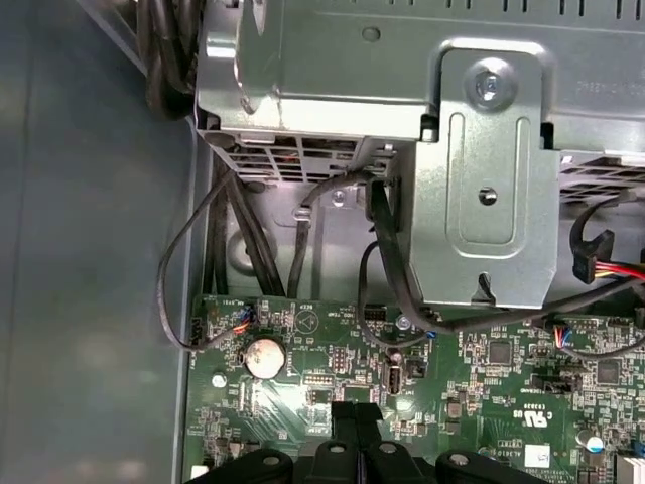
the depth at the green board at (484, 394)? Give it in mm. Around 208 mm.
i need the depth for the point at (106, 129)
Give it in mm. Around 123 mm.
Is the point at (223, 76) in excess of 50 mm from the lens? Yep.
Find the distance between the green board at (484, 394) and the point at (106, 129). Give it in mm. Around 209 mm.
Is it the case that the point at (542, 227) is closer to the camera than the point at (248, 276)? Yep.
For this image, determine the depth of the point at (394, 308). Give it in mm. Around 209 mm.
What distance separates the point at (311, 86) from the camera? Give it in mm. Around 130 mm.
Please tell me the depth of the point at (111, 398) as seen from the camera. Give it in mm. Around 135 mm.
